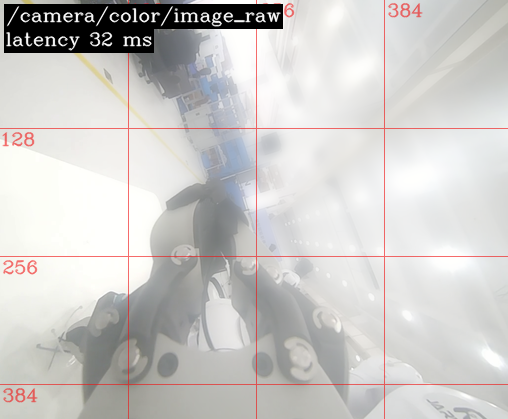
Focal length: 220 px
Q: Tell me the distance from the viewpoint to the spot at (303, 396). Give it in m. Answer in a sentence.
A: The depth of the spot at (303, 396) is 0.06 metres.
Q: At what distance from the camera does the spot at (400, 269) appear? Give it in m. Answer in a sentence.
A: The spot at (400, 269) sits 5.54 metres from the camera.
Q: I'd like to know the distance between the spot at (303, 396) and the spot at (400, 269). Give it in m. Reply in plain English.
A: Straight-line distance, the spot at (303, 396) to the spot at (400, 269): 6.48 metres.
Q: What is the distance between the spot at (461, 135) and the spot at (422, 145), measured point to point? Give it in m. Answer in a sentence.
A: The spot at (461, 135) and the spot at (422, 145) sit about 0.56 metres from each other.
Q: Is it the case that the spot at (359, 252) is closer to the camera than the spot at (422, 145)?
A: no
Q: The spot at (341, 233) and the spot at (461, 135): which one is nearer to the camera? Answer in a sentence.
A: Of the spot at (341, 233) and the spot at (461, 135), the one in front from the camera's view is the spot at (461, 135).
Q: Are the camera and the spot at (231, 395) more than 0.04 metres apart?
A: yes
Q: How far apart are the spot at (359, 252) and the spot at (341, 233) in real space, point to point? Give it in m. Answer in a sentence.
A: The distance from the spot at (359, 252) to the spot at (341, 233) is 0.70 metres.
